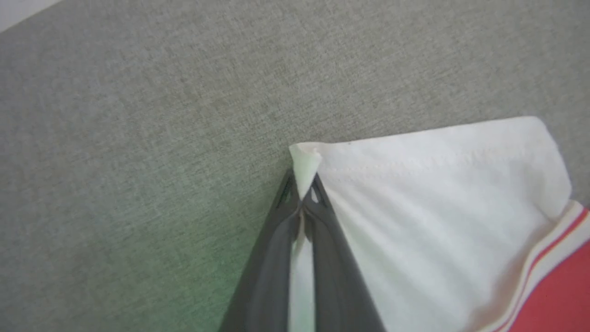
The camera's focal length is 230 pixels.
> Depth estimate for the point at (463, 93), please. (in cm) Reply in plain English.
Relative to the camera, the point at (463, 93) sits at a depth of 9.1 centimeters.
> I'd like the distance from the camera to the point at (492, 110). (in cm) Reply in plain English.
Looking through the camera, the point at (492, 110) is about 9.2 centimeters away.
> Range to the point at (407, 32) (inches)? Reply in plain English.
The point at (407, 32) is at a depth of 3.6 inches.
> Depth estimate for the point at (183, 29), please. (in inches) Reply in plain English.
Looking through the camera, the point at (183, 29) is about 3.4 inches away.
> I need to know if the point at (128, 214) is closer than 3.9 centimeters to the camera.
no
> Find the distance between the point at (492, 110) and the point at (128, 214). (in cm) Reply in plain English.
Measured in 3D, the distance from the point at (492, 110) to the point at (128, 214) is 15.3 centimeters.
